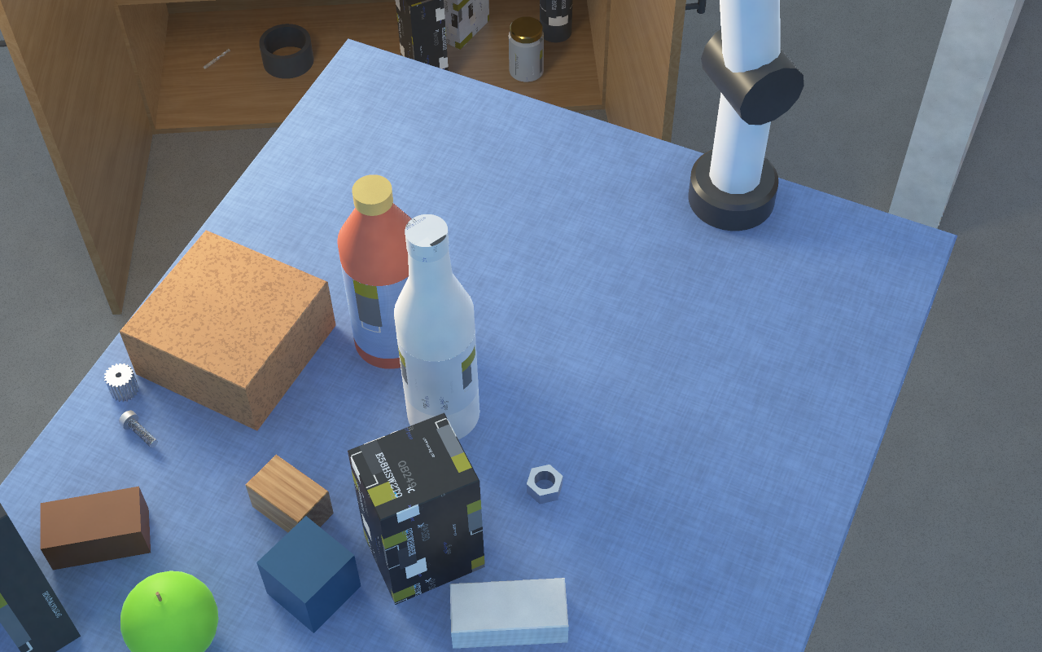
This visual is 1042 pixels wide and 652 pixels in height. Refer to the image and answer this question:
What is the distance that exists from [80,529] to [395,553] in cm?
25.1

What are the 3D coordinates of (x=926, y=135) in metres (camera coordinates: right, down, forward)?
(0.625, -0.293, 2.208)

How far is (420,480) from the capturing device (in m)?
0.994

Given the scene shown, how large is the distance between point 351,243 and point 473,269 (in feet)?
0.634

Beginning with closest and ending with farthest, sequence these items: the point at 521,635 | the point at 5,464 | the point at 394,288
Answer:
the point at 521,635 < the point at 394,288 < the point at 5,464

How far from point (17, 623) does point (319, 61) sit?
1.760 m

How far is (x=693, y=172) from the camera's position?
1.297 meters

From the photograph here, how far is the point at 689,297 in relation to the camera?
1.253m

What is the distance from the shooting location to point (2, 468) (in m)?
2.128

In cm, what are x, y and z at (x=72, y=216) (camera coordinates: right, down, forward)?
(-75.7, -18.5, 242.1)

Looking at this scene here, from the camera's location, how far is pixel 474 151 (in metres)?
1.359

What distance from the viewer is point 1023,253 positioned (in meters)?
2.356

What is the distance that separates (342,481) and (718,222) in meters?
0.412

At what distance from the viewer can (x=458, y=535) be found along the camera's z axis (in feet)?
3.417

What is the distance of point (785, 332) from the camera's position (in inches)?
48.44

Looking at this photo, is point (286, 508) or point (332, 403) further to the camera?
point (332, 403)

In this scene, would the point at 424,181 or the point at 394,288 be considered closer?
the point at 394,288
